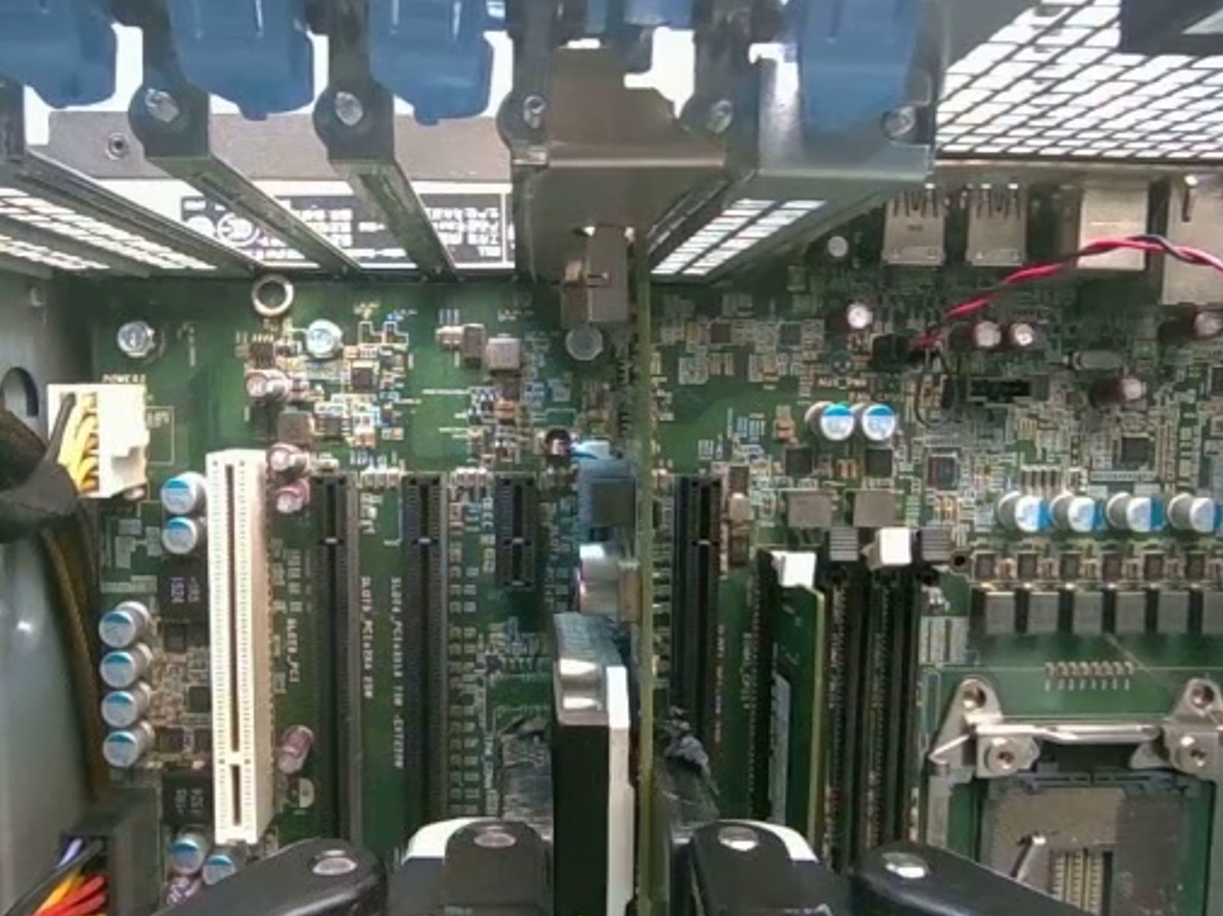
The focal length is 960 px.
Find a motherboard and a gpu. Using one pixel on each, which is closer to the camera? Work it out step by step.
Motherboard: pixel (460, 581), depth ≈ 21.9 cm
Gpu: pixel (595, 849), depth ≈ 13.2 cm
Comparison: 13.2 < 21.9
Answer: gpu
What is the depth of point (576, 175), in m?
0.11
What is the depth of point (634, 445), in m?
0.21
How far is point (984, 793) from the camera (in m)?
0.22
